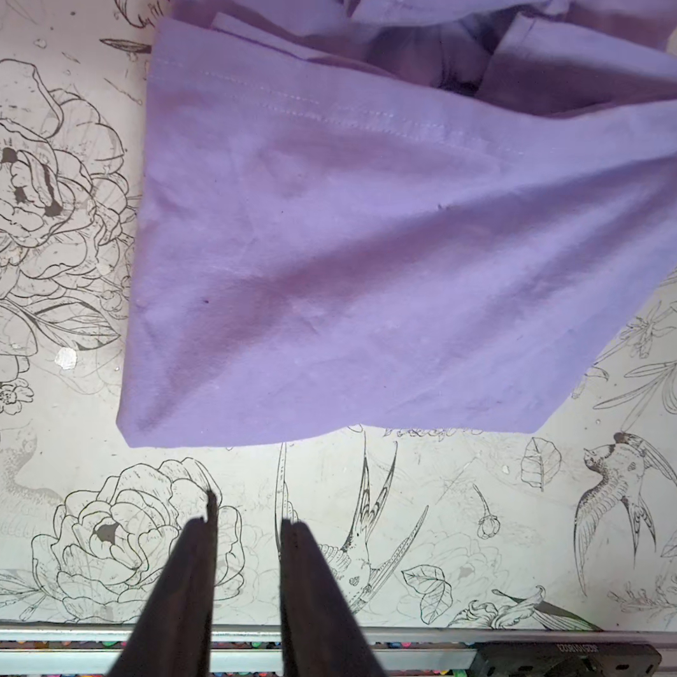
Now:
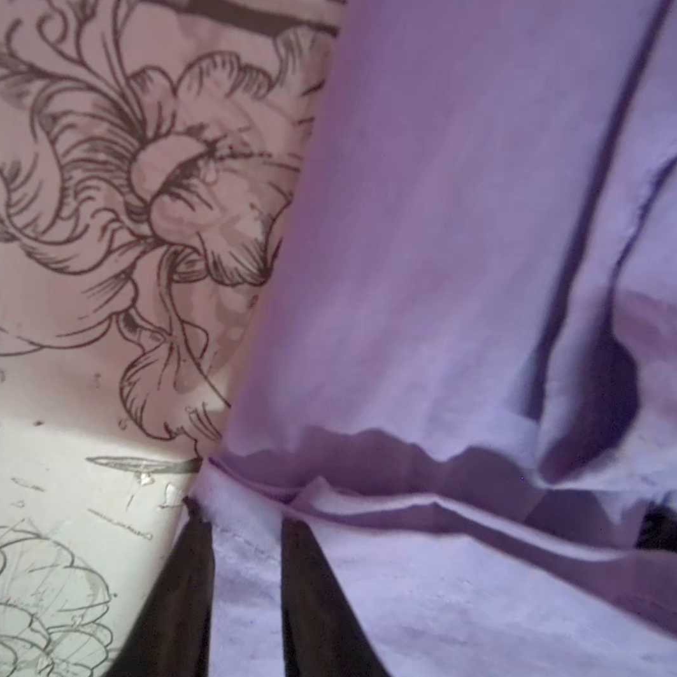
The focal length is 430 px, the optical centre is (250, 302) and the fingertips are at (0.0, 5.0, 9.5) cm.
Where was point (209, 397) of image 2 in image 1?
out of view
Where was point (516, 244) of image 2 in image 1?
out of view
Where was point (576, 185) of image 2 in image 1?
out of view
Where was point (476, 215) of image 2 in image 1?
out of view
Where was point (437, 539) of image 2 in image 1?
[289, 57]
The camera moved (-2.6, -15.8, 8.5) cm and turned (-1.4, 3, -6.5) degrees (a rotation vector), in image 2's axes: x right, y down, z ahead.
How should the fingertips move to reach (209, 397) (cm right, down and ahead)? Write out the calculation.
Match in image 1: out of view, so can't triangulate
Estimated depth ≈ 10.3 cm
Right of the camera ≈ -1.0 cm
Down from the camera ≈ 2.1 cm
Offset = (right, down, depth) - fingertips = (-1.0, 2.1, 10.3) - (0.0, 5.0, 9.5) = (-1.0, -2.9, 0.8) cm
Between the fingers? no
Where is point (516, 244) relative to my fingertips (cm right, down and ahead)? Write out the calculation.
Match in image 1: out of view, so can't triangulate
Estimated depth ≈ 8.8 cm
Right of the camera = (x - centre x) · depth / focal length = (516 - 250) · 8.8 / 430 = 5.4 cm
Down from the camera = (y - centre y) · depth / focal length = (244 - 302) · 8.8 / 430 = -1.2 cm
Offset = (right, down, depth) - fingertips = (5.4, -1.2, 8.8) - (0.0, 5.0, 9.5) = (5.4, -6.2, -0.7) cm
Between the fingers? no
